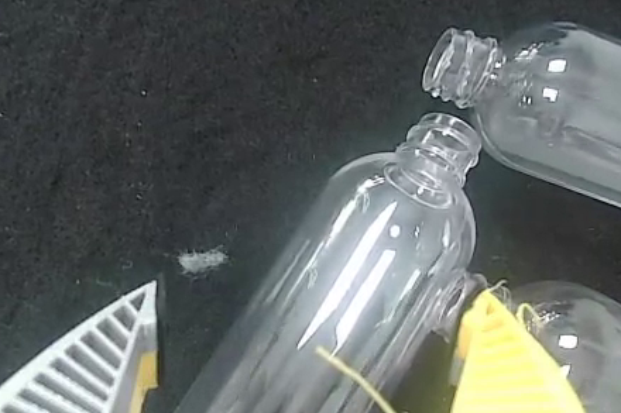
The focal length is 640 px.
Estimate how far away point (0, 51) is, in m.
0.186
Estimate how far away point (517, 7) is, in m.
0.209
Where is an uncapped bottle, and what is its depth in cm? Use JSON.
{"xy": [363, 236], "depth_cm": 14.8}
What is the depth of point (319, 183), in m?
0.189
